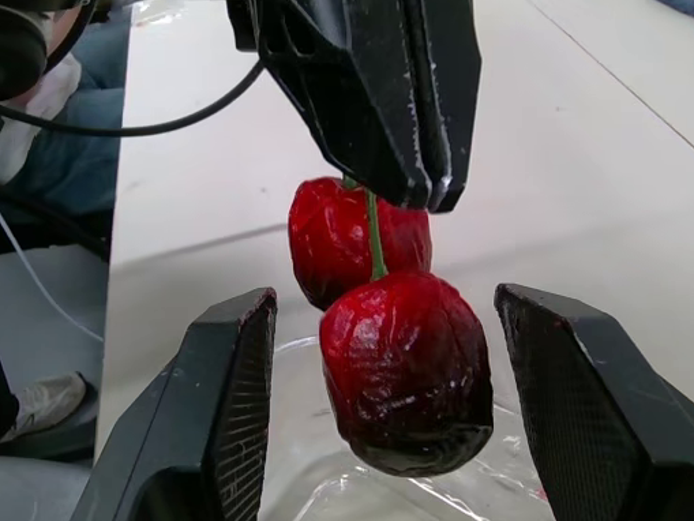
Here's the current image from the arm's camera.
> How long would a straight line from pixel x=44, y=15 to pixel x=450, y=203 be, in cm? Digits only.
24
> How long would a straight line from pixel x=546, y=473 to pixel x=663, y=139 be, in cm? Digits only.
34
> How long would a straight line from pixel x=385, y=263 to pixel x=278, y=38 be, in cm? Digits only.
4
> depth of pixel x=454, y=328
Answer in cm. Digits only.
9
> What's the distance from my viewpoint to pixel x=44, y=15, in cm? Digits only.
23
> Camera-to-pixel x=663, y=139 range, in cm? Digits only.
36
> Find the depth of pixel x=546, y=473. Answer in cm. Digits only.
9
